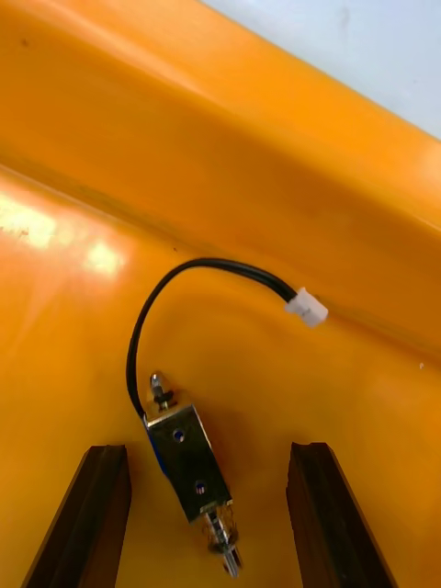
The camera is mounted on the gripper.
The image puts the white plug at pixel 306,307 at a depth of 8 cm.
In camera coordinates, point 51,509 has a depth of 10 cm.
Measured from the camera, the closer of point 203,130 and point 101,434 is point 203,130.
The distance from the camera to point 344,39 is 14 cm.
From where the picture was taken, point 198,563 is about 11 cm away.
Seen from the camera, point 252,577 lies further off than point 390,239 by about 4 cm.
